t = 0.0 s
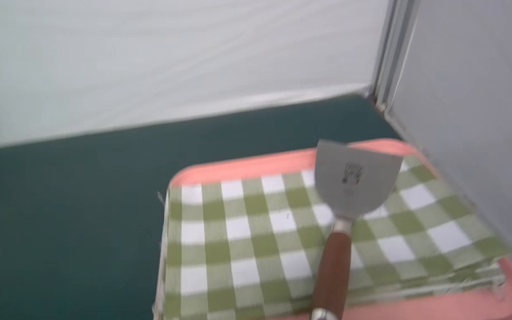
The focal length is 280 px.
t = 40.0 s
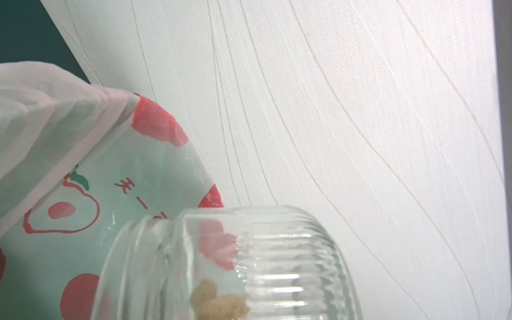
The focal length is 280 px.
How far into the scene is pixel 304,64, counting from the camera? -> 41.9 centimetres.
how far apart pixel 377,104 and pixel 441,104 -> 7.5 centimetres.
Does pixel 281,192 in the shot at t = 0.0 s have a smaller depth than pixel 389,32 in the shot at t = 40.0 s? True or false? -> True.
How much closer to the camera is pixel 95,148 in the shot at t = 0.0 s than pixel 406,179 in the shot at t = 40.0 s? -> 6.6 centimetres.
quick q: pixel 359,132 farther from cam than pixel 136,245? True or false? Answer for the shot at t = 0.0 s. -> True.
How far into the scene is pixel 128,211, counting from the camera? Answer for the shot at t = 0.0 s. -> 31.5 centimetres.
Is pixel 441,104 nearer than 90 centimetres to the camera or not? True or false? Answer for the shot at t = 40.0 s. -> True.
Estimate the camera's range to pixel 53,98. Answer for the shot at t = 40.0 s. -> 11.0 centimetres.
